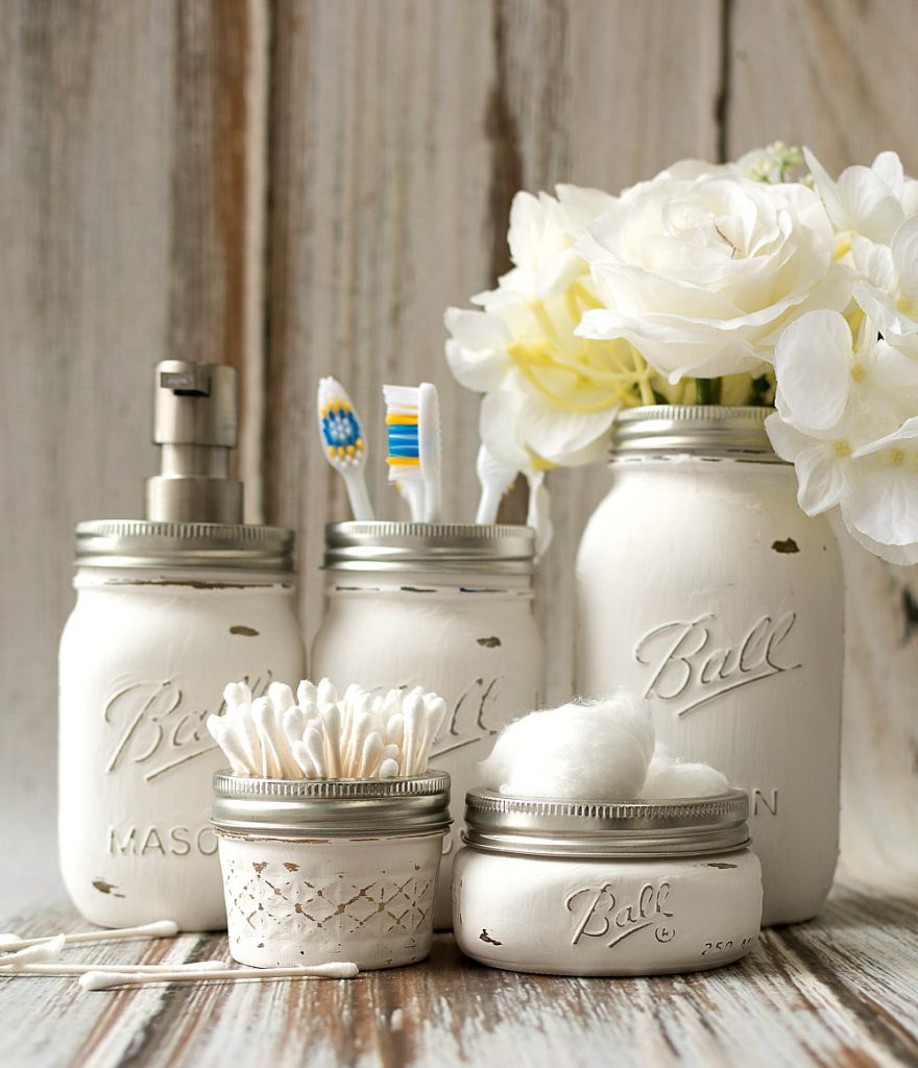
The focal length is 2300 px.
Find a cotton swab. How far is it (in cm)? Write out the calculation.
Position in the image: (222, 976)
Edges: (79, 980), (359, 970)
Apparent span = √((359 − 79)² + (980 − 970)²) = 280 px
Physical span ≈ 8.1 cm
Distance from the camera = focal length × physical span / apparent span = 2300 × 8.1 / 280 = 66.5 cm
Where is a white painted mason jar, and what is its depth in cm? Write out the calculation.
Position in the image: (726, 628)
Edges: (653, 410), (816, 909)
Apparent span = √((816 − 653)² + (909 − 410)²) = 525 px
Physical span ≈ 17.2 cm
Distance from the camera = focal length × physical span / apparent span = 2300 × 17.2 / 525 = 75.4 cm
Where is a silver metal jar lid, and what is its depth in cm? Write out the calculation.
Position in the image: (606, 825)
Edges: (467, 825), (747, 827)
Apparent span = √((747 − 467)² + (827 − 825)²) = 280 px
Physical span ≈ 8.1 cm
Distance from the camera = focal length × physical span / apparent span = 2300 × 8.1 / 280 = 66.5 cm
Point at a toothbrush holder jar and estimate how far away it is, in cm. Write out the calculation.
Position in the image: (436, 631)
Edges: (397, 523), (449, 926)
Apparent span = √((449 − 397)² + (926 − 523)²) = 406 px
Physical span ≈ 13.3 cm
Distance from the camera = focal length × physical span / apparent span = 2300 × 13.3 / 406 = 75.3 cm
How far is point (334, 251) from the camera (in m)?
0.984
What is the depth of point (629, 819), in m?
0.664
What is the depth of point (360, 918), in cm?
67.3
